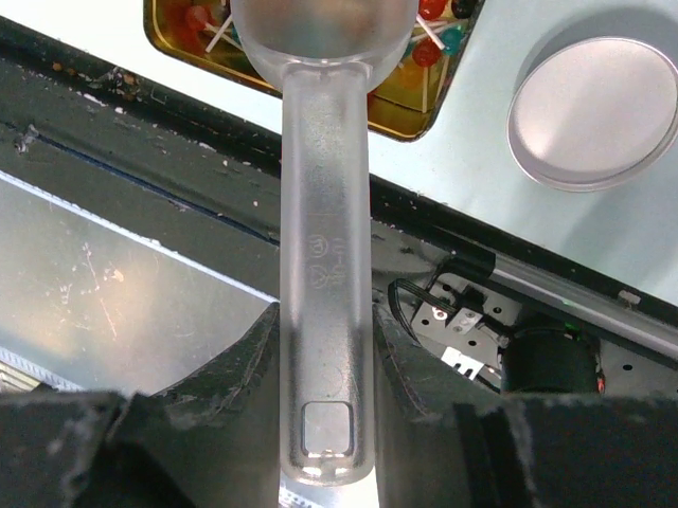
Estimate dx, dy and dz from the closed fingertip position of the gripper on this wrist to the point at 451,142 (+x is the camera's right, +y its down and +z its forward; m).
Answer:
(0.075, -0.089, 0.140)

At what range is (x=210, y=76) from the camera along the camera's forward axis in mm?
316

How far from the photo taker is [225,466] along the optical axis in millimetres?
57

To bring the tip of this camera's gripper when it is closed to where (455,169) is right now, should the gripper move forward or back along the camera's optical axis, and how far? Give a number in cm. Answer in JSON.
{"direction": "forward", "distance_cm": 15.0}

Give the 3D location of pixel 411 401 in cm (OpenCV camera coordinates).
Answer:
(1.1, 2.3, 7.0)

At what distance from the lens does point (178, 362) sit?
52.5 cm

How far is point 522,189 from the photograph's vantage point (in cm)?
29.4

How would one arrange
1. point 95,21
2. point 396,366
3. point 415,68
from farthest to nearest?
point 95,21 → point 415,68 → point 396,366

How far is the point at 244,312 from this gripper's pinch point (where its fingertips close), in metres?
0.304

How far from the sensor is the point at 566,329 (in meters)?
0.325

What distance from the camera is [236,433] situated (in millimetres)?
63

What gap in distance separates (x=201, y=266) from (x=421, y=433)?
0.392 m

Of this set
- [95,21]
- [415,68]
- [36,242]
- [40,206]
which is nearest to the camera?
[415,68]

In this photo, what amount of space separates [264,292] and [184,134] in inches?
5.94

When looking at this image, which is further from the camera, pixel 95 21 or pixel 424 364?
pixel 95 21

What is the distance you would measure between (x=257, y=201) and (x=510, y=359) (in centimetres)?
22.2

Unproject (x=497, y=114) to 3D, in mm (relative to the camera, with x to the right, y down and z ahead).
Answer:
(94, -83, 272)

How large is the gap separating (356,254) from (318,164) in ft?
0.090

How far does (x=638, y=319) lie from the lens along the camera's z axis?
1.080ft

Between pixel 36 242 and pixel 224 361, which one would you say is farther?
pixel 36 242

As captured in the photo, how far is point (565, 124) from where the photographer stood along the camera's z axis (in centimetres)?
26.1

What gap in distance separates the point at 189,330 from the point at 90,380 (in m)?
0.252

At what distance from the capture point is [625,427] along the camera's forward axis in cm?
3.3

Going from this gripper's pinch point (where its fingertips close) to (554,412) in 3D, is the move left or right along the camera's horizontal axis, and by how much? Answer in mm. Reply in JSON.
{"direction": "right", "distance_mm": 20}

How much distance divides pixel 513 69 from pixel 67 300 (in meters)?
0.521

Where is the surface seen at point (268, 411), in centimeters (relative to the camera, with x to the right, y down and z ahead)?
(-1.4, 3.1, 9.0)

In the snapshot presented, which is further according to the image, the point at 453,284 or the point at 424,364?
the point at 453,284
